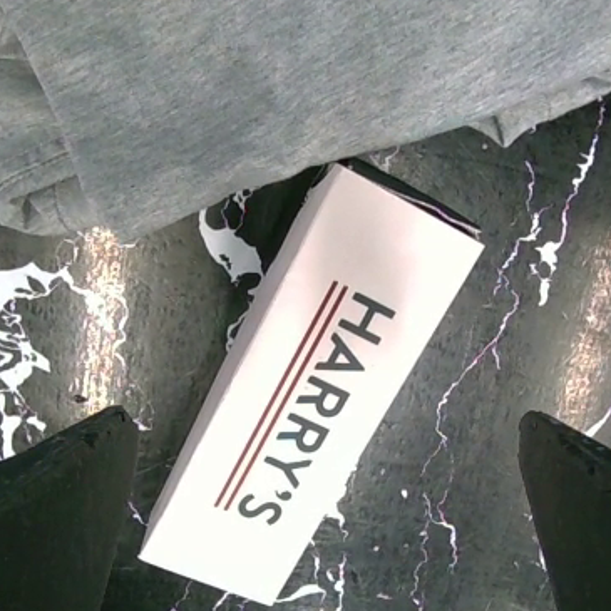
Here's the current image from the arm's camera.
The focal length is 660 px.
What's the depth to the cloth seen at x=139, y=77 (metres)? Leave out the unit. 0.207
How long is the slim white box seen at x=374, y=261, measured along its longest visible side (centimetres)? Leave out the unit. 16.5
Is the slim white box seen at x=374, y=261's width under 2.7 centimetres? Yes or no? no
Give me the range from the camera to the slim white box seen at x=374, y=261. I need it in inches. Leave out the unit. 8.7
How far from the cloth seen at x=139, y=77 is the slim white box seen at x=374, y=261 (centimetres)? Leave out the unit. 9.6
